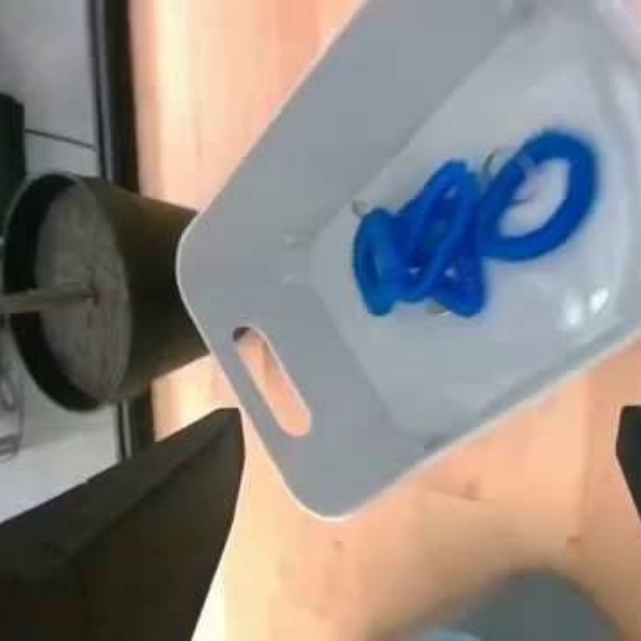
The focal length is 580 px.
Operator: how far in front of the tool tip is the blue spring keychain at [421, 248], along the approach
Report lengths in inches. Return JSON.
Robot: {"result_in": 5.9}
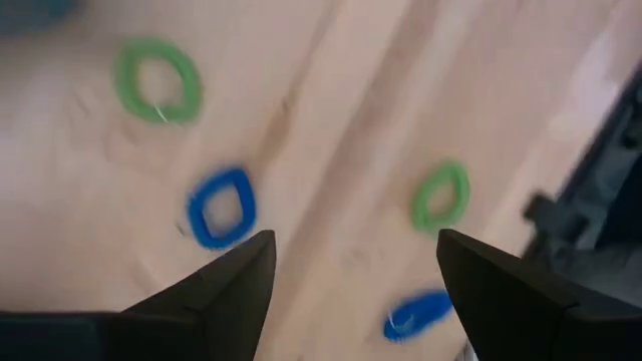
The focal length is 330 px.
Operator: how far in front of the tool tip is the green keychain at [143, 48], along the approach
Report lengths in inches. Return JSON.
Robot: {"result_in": 4.8}
